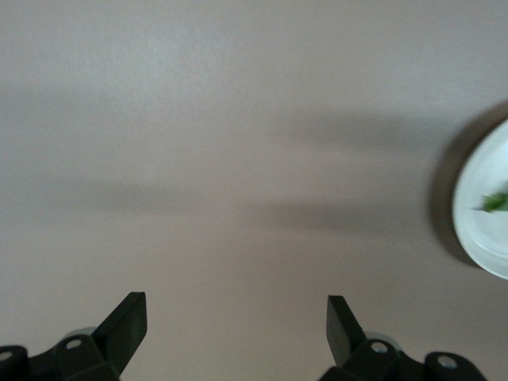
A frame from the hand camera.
**Question:** left/right + up/down from the tool axis to the round beige-white plate at (482, 230)
(Unit: centimetres) Reply in plain English.
**Answer:** 25.6 cm to the right and 0.8 cm up to line up with the round beige-white plate at (482, 230).

